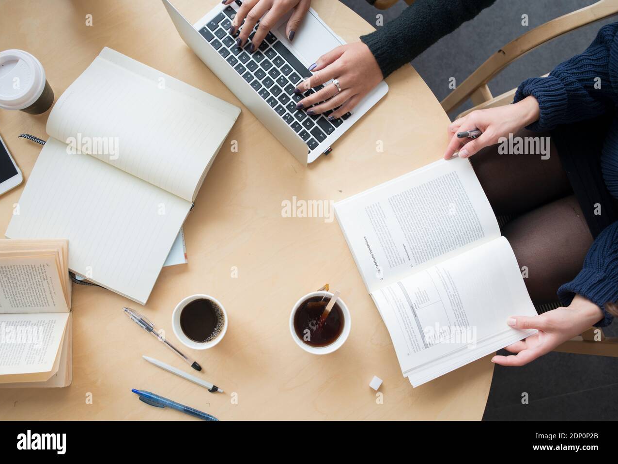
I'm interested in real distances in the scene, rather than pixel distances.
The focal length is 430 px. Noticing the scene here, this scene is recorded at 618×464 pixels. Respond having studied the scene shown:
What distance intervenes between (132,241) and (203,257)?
0.14 meters

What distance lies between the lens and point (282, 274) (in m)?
0.88

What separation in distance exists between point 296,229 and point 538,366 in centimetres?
129

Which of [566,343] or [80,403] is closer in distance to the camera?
[80,403]

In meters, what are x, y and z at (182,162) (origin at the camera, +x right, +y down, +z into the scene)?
(-0.25, -0.14, 0.84)

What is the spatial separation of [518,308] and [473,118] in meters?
0.40

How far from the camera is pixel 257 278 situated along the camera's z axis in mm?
880

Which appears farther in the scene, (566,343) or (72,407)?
(566,343)

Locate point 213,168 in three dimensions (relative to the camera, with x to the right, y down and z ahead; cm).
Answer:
(-20, -13, 90)

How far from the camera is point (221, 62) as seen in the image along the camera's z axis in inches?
31.9

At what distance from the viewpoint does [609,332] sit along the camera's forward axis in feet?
5.43

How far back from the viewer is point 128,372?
33.7 inches

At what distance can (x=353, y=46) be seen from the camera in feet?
2.96

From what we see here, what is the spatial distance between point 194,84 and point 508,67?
139cm

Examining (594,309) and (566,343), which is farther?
(566,343)

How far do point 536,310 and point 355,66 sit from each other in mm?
775

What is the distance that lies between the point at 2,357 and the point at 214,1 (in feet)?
2.72

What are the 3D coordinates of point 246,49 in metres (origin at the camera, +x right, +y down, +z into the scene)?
(-0.13, -0.38, 0.91)

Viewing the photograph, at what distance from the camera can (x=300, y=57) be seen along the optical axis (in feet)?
2.99

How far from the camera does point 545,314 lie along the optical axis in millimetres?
852

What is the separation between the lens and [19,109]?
85cm
